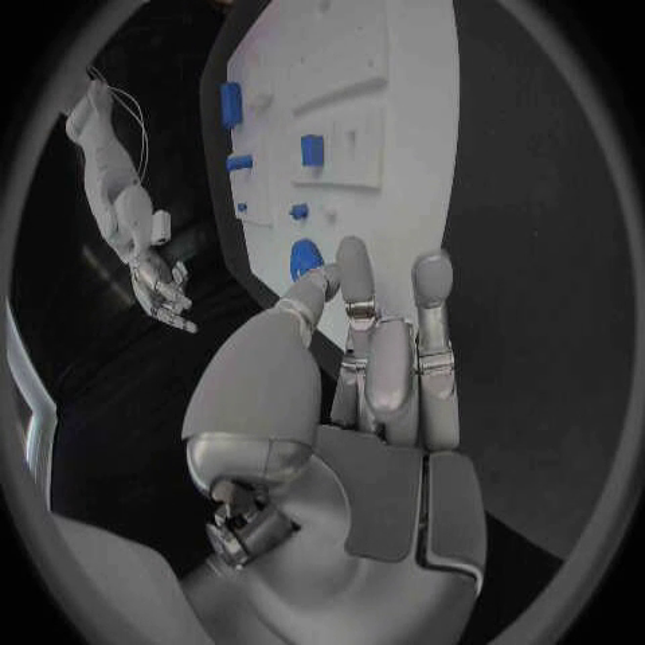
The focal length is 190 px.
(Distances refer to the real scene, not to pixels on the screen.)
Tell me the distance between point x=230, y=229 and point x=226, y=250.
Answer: 0.127m
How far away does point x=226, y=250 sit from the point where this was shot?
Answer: 0.549m
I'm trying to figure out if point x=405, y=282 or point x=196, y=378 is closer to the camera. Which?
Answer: point x=405, y=282
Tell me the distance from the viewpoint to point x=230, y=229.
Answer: 0.444m
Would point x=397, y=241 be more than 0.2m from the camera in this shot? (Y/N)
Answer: N
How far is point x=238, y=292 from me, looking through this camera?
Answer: 1.203m
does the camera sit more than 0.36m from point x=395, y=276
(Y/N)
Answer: N
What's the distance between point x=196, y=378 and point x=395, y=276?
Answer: 0.936m
